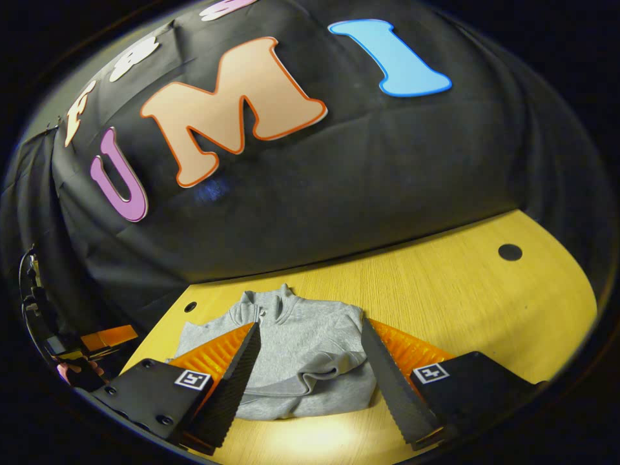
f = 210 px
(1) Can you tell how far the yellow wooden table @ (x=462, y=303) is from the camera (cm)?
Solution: Roughly 24.4 cm.
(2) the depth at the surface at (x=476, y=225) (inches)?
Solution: Roughly 15.2 in.
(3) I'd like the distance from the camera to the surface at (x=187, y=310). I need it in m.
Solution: Roughly 0.538 m.
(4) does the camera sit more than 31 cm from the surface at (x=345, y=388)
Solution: No.
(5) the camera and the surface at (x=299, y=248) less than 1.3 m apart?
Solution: Yes.
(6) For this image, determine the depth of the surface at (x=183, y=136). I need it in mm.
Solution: Roughly 379 mm.
